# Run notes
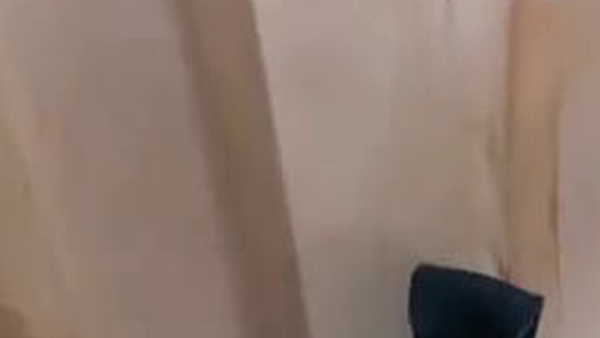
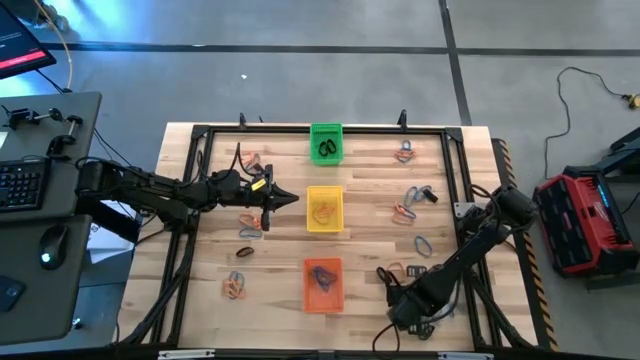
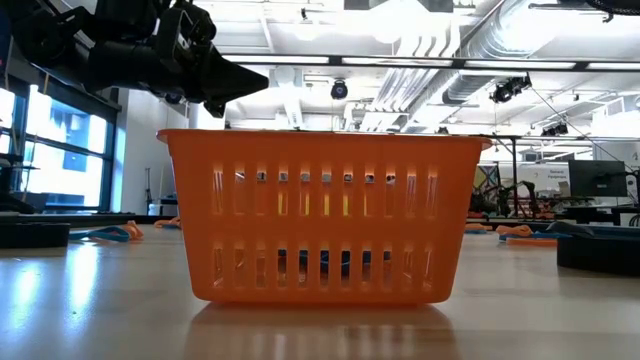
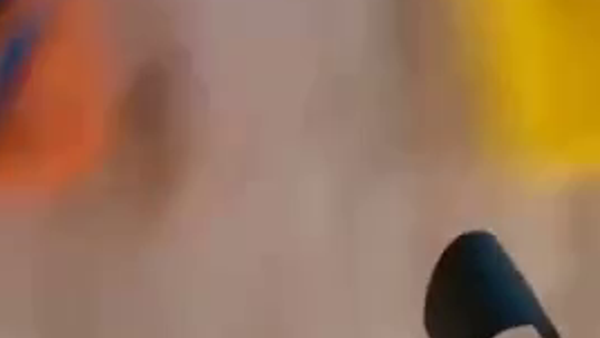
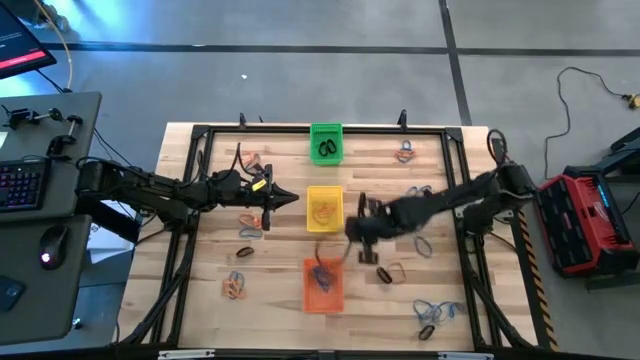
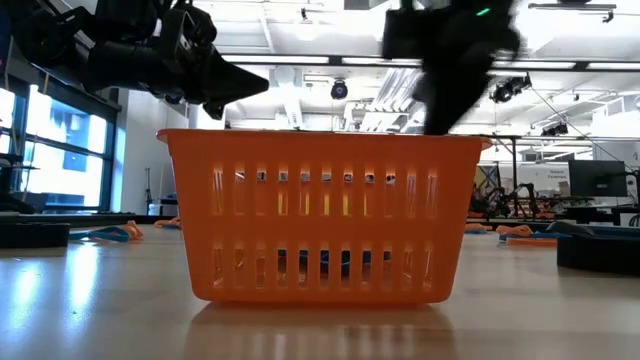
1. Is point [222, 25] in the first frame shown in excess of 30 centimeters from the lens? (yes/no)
no
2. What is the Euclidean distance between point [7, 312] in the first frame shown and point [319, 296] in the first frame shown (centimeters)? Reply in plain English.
Estimated: 5.8 centimeters.
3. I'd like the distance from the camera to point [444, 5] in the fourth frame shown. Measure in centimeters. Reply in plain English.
The depth is 20.7 centimeters.
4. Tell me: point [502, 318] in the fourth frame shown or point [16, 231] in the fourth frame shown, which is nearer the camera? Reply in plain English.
Pretty sure it's point [502, 318] in the fourth frame shown.
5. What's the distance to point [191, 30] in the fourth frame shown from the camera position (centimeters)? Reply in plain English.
It's 21.0 centimeters away.
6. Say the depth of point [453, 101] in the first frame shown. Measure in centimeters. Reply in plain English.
Around 10.6 centimeters.
